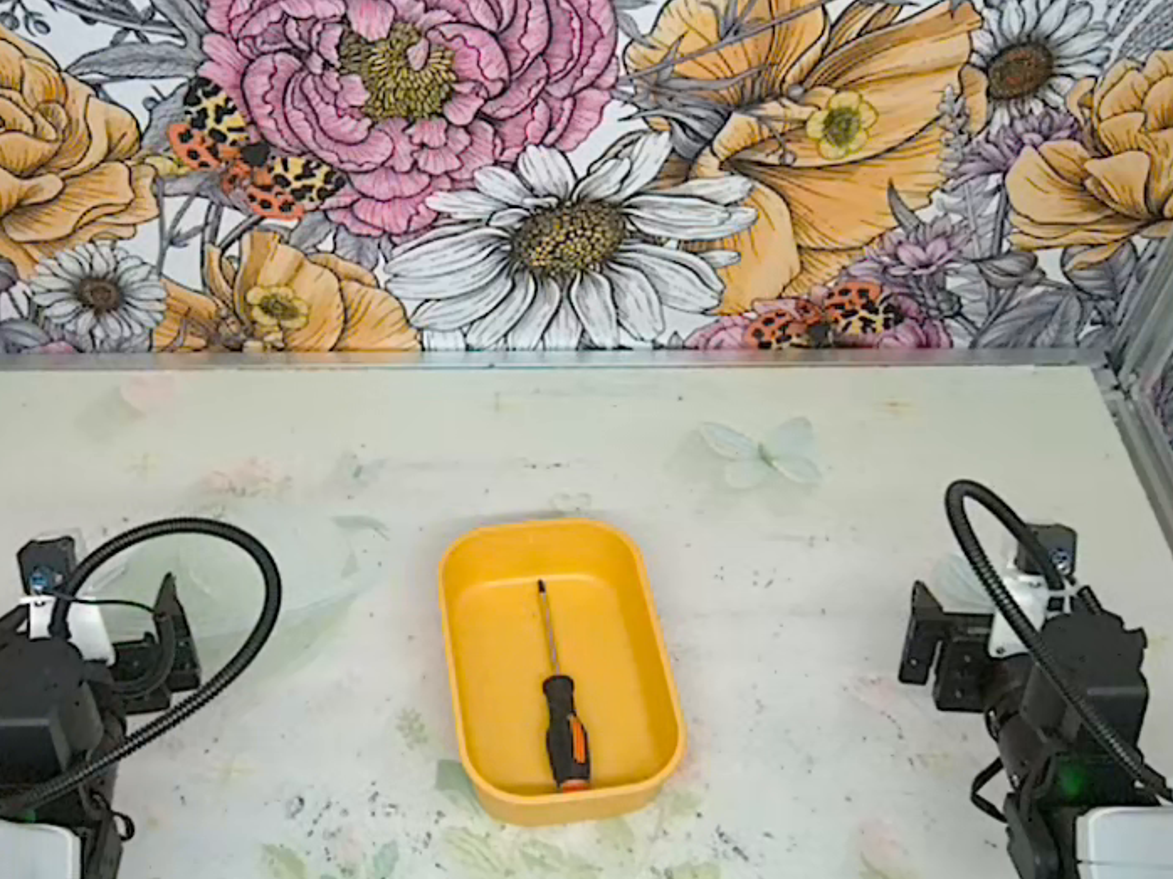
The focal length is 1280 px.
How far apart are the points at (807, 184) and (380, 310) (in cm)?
41.3
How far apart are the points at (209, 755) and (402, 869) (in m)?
0.177
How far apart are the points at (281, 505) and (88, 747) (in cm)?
40.8
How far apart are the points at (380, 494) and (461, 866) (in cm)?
35.5
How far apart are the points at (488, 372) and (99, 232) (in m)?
0.388
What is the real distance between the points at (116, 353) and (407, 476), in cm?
34.7
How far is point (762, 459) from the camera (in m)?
1.167
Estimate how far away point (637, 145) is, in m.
1.098
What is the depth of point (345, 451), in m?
1.172
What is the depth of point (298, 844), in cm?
92.8
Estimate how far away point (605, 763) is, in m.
0.959
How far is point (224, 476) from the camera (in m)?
1.149
